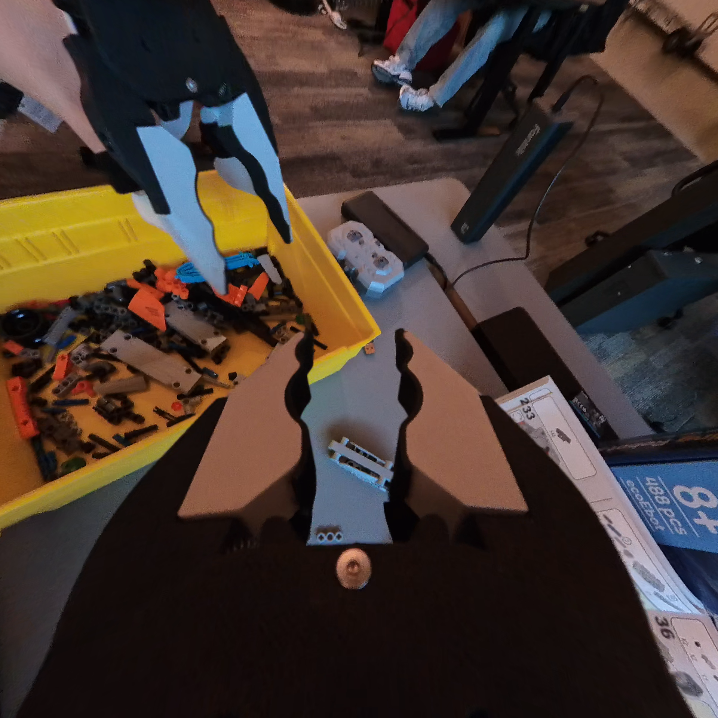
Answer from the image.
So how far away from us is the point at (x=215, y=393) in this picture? 296 millimeters.
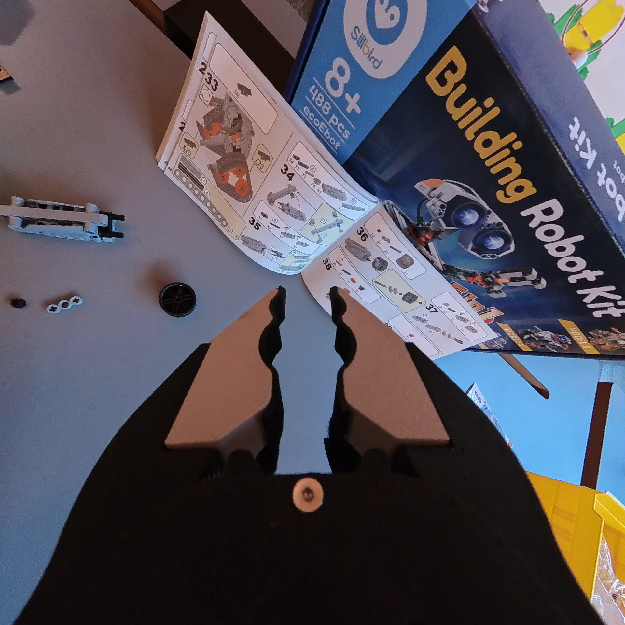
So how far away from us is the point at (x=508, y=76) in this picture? 121 millimeters.
